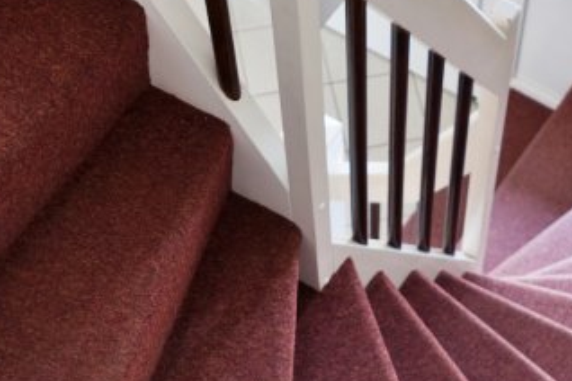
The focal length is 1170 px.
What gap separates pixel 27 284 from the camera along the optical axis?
182 cm

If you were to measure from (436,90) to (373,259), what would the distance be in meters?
0.47

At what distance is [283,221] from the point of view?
2.21 meters

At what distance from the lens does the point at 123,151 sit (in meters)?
2.02

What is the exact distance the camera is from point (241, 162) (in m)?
2.14

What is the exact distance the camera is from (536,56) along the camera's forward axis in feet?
14.6

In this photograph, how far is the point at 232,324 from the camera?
2.04 meters

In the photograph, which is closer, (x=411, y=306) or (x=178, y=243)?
(x=178, y=243)

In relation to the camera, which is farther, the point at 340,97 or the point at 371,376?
the point at 340,97

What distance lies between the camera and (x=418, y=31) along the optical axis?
6.61 feet

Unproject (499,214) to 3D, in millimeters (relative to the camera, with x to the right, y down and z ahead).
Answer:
(774, 87, 4207)

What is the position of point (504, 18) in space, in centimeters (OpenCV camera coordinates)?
(42, -33, 227)

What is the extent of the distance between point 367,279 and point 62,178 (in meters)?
0.86

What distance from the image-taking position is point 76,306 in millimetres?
1808

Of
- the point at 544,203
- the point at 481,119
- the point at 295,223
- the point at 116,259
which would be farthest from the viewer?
the point at 544,203

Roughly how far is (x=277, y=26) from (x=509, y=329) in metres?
1.21

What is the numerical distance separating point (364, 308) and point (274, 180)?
13.4 inches

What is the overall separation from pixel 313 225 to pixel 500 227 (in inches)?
84.3

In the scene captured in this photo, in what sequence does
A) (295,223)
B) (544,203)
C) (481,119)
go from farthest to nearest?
(544,203) → (481,119) → (295,223)

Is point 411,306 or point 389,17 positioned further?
point 411,306

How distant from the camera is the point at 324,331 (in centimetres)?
226

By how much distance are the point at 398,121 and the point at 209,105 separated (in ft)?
1.27

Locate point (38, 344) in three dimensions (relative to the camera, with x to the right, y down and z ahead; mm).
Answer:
(-369, 230, 1758)
